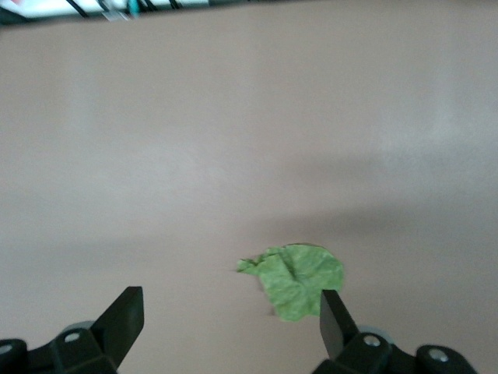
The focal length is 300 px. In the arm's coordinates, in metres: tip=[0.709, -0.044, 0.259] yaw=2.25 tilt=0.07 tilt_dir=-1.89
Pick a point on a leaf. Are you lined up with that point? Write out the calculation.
Leaf: at (294, 272)
Going straight down, the gripper lands at: (252, 230)
Error right in the image ≈ 0.059 m
Error up in the image ≈ -0.059 m
Image right, in the arm's axes = (cos(yaw), sin(yaw)) = (cos(2.25), sin(2.25)) = (-0.628, 0.778)
Image up, in the arm's axes = (-sin(yaw), cos(yaw)) = (-0.778, -0.628)
Move = error right · image right + error up · image up = 0.059 · (-0.628, 0.778) + (-0.059) · (-0.778, -0.628) = (0.009, 0.083) m
Target = tip + move = (0.709, -0.044) + (0.009, 0.083) = (0.718, 0.039) m
Length of the move = √(0.009² + 0.083²) = 0.083 m
Lined up (within 0.02 m)? 0.083 ≥ 0.02, so no
